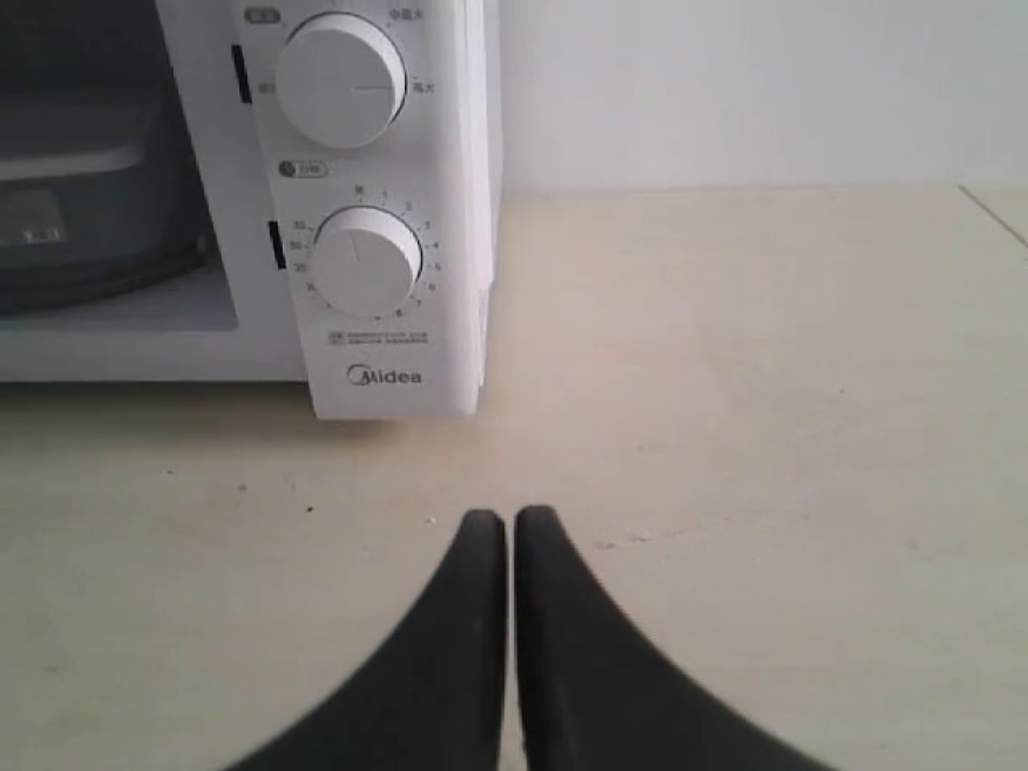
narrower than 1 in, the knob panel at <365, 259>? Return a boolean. False
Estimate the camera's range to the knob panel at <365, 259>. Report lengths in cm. 32.7 cm.
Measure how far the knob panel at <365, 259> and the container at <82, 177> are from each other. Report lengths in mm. 194 mm.
